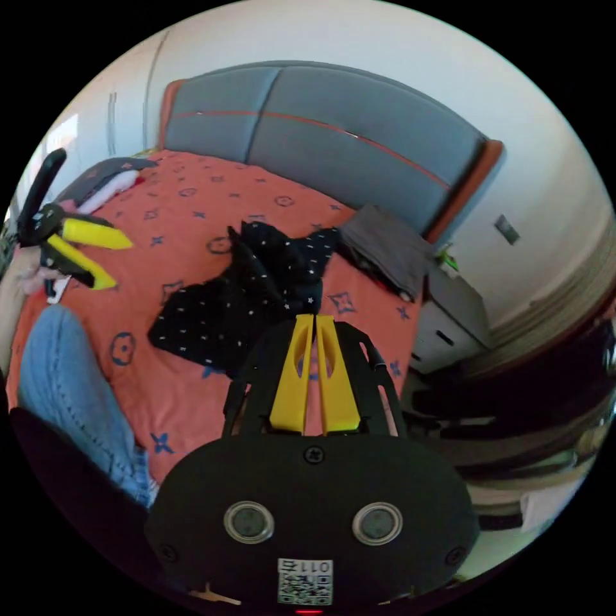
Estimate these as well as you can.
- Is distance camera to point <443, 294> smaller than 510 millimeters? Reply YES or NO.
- NO
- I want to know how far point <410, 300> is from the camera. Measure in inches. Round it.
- 19 inches
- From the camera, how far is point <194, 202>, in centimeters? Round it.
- 49 centimeters
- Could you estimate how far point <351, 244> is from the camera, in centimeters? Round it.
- 48 centimeters
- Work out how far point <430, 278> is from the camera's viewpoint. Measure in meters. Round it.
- 0.70 meters
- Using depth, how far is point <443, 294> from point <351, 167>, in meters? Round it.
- 0.69 meters
